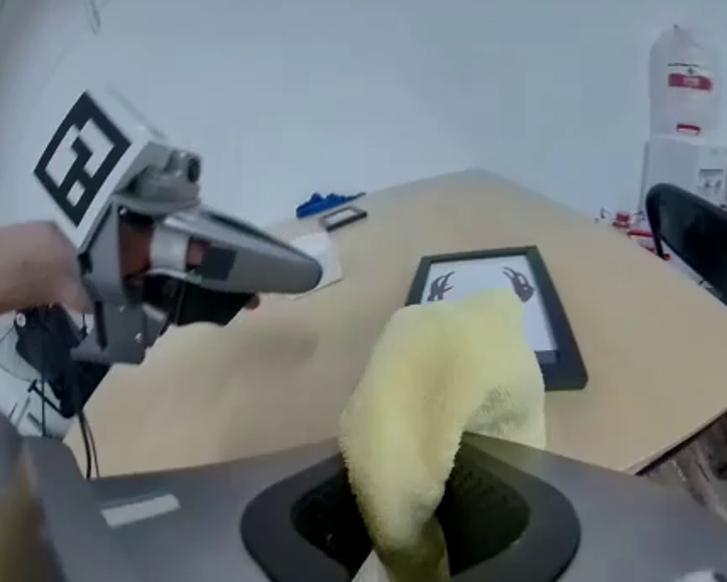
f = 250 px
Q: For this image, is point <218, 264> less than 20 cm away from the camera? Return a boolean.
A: true
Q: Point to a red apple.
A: There isn't a red apple in this view.
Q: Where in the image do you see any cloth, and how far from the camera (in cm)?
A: <437, 388>, 7.6 cm
